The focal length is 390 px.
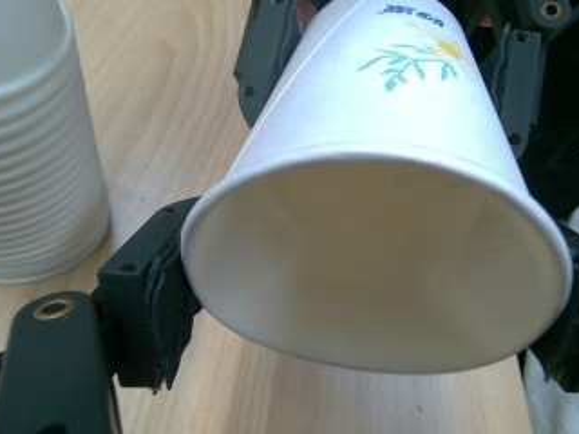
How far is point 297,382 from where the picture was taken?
182 mm

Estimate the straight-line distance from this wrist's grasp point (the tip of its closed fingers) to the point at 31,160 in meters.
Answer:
0.101

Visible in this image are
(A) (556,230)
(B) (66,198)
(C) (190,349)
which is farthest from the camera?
(C) (190,349)

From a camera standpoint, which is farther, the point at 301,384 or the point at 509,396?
the point at 509,396

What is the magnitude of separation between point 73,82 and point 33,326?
0.097 metres

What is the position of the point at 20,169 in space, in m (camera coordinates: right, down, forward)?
(-0.085, -0.015, 0.127)

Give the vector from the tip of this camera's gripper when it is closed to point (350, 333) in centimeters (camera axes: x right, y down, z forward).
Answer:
(0.0, 1.8, -2.6)

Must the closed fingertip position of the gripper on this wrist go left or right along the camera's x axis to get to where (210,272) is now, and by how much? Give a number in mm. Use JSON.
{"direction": "left", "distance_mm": 30}

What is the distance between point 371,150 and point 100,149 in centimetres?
21.3

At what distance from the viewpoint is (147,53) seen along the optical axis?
28.3cm

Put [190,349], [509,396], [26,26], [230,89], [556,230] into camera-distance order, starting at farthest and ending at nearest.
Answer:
[230,89] > [509,396] > [190,349] > [26,26] > [556,230]

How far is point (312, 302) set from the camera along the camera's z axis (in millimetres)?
87

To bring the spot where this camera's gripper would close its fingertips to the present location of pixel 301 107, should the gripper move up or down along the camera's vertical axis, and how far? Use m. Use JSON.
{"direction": "up", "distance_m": 0.027}

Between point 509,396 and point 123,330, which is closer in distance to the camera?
point 123,330

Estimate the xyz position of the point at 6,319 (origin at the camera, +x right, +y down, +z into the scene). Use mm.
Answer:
(-119, 43, 169)

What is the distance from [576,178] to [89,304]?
0.345 metres

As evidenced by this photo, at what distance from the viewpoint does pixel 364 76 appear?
69mm

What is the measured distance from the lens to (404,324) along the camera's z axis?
8.4 cm

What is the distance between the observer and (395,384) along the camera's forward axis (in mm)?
192

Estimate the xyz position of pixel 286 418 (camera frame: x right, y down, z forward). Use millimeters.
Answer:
(-1, 89, 172)

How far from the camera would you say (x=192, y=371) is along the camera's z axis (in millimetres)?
174

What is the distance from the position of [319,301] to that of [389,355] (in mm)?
19

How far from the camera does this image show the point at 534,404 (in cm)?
20.5

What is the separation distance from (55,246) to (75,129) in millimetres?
56

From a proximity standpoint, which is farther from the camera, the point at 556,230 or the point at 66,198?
the point at 66,198

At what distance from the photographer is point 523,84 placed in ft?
0.367

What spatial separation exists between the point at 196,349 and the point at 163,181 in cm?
9.7
